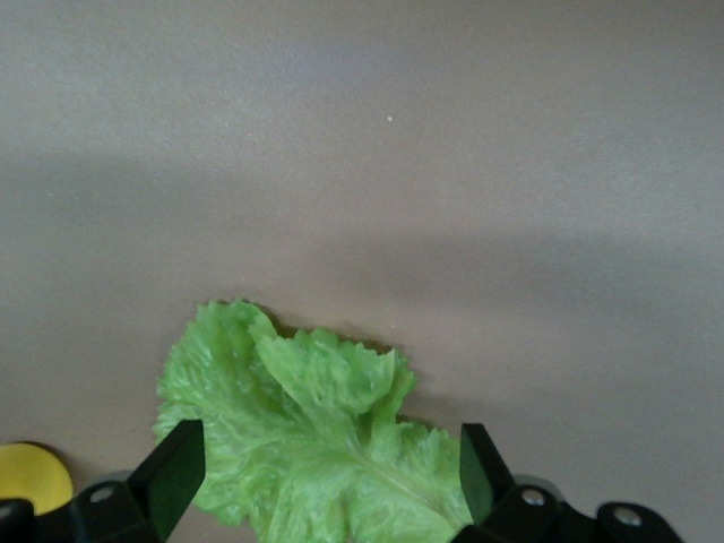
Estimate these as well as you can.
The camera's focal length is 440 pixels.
Query: What is the distance between the camera and the spot at pixel (x=45, y=298), in centimeters? Tell me briefly.
Result: Roughly 19.7 cm.
Query: What is the depth value of the spot at pixel (x=326, y=391), in centimeters? Answer in a sentence.
Result: I'd say 17.8 cm.
Query: The spot at pixel (x=556, y=477) or the spot at pixel (x=415, y=118): which one is nearer the camera? Tell me briefly.
Result: the spot at pixel (x=415, y=118)
Query: Tell me the distance from the viewpoint to the spot at pixel (x=125, y=135). (Unit: centimeters) Tell me briefly.
Result: Maybe 18.3 cm.
